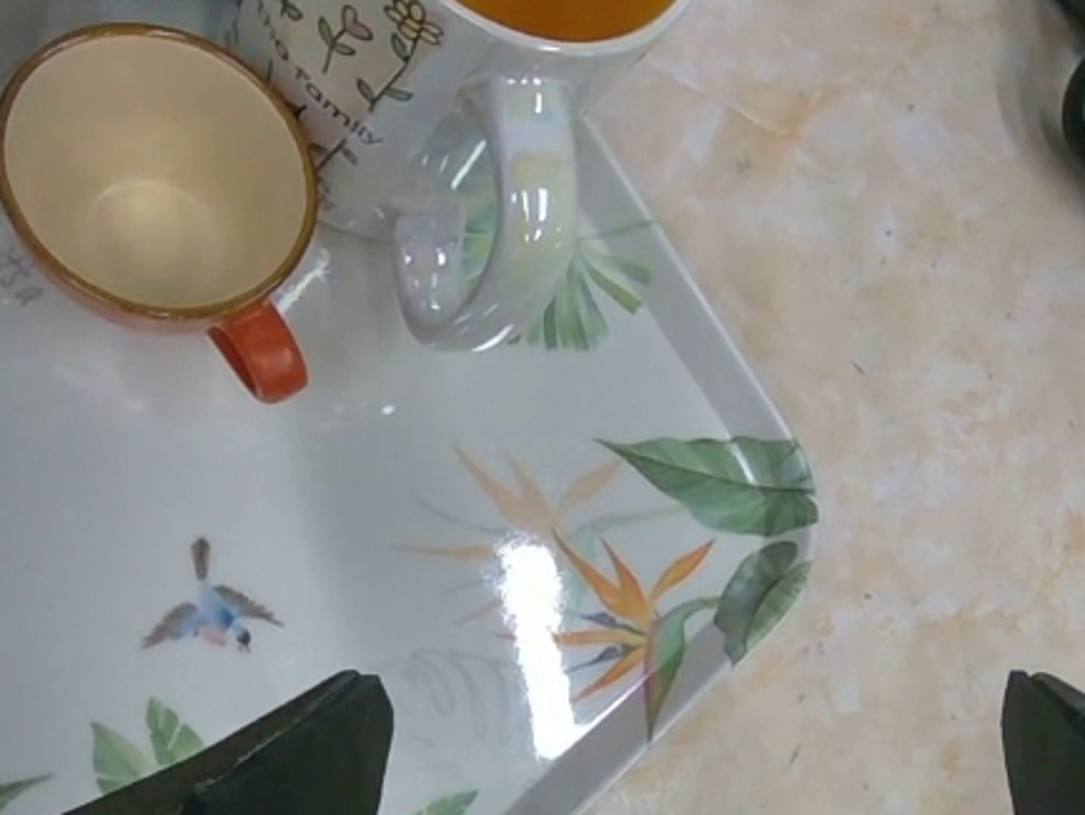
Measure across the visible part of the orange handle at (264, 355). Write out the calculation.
Actual size ~ 2.2 cm
Edges: (235, 312), (291, 395)
Size in pixels = sqrt((291 - 235)**2 + (395 - 312)**2) = 100 px
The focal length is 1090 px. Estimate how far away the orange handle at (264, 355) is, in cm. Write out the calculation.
Distance from the camera = focal length * actual size / size in pixels = 1090 * 2.2 / 100 = 24.0 cm
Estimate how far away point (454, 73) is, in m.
0.22
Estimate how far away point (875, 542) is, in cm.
40.4
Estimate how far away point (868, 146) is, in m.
0.41
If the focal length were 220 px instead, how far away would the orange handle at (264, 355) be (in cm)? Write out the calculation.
Distance from the camera = focal length * actual size / size in pixels = 220 * 2.2 / 100 = 4.8 cm
